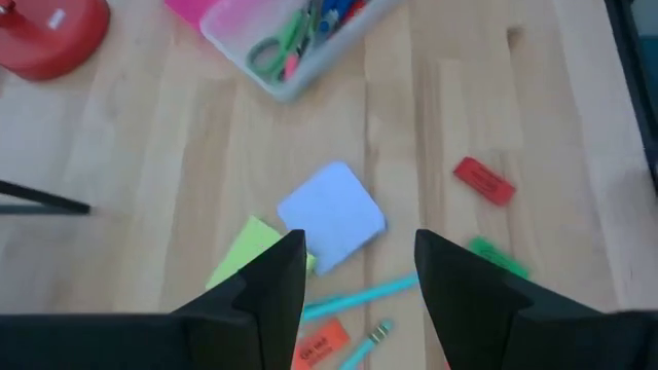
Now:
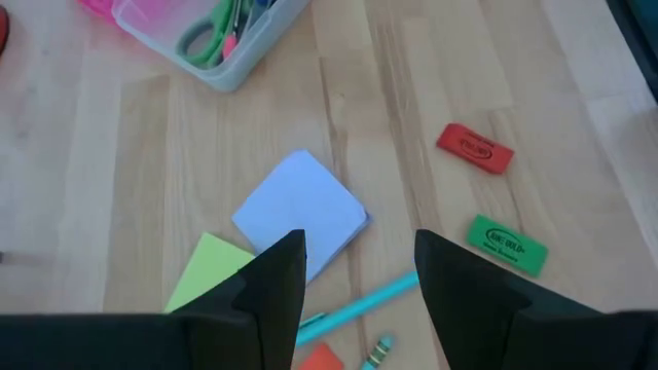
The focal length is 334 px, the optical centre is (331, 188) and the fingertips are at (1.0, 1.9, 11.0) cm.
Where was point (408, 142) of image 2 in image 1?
[429, 168]
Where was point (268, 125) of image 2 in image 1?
[315, 136]
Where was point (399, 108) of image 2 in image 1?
[426, 137]
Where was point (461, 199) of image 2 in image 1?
[465, 222]
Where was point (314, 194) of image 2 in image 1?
[344, 200]
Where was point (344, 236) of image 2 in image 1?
[364, 238]
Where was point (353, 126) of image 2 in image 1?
[384, 147]
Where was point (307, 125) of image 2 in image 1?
[347, 141]
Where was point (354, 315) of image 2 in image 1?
[363, 301]
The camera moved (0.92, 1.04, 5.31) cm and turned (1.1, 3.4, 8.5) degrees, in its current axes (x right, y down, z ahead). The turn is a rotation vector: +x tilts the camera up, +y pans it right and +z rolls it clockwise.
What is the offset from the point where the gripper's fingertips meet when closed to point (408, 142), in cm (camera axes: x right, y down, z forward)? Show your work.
Same point in image 1: (429, 168)
Lens distortion: small
Without the rotation = (429, 168) rotated by (-1.1, -3.4, -8.5) degrees = (404, 162)
Disparity in y = 162 - 142 = 20 px
Pixels from centre = 162 - 188 = -26 px
Depth = (focal length * move down - pixels from centre * move ahead) / disparity = (334 * 1.04 - (-26) * 5.31) / 20 = (347.36 - (-138.06)) / 20 = 485.42 / 20 = 24.3 cm
Right of the camera = (x - centre x) * depth / focal length = (408 - 331) * 24.3 / 334 = 5.6 cm
Down from the camera = (y - centre y) * depth / focal length = (142 - 188) * 24.3 / 334 = -3.3 cm
Offset = (right, down, depth) - fingertips = (5.6, -3.3, 24.3) - (1.0, 1.9, 11.0) = (4.6, -5.2, 13.3) cm
Between the fingers? no
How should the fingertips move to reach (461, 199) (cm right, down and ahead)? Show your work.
Same point in image 1: (465, 222)
Lens distortion: small
Without the rotation = (465, 222) rotated by (-1.1, -3.4, -8.5) degrees = (447, 209)
Disparity in x = 447 - 461 = -14 px
Pixels from centre = 447 - 331 = 116 px
Depth = (focal length * move right - pixels from centre * move ahead) / disparity = (334 * 0.92 - 116 * 5.31) / (-14) = (307.28 - 615.96) / (-14) = -308.68 / (-14) = 22.0 cm
Right of the camera = (x - centre x) * depth / focal length = (461 - 331) * 22.0 / 334 = 8.6 cm
Down from the camera = (y - centre y) * depth / focal length = (199 - 188) * 22.0 / 334 = 0.7 cm
Offset = (right, down, depth) - fingertips = (8.6, 0.7, 22.0) - (1.0, 1.9, 11.0) = (7.6, -1.2, 11.0) cm
Between the fingers? no
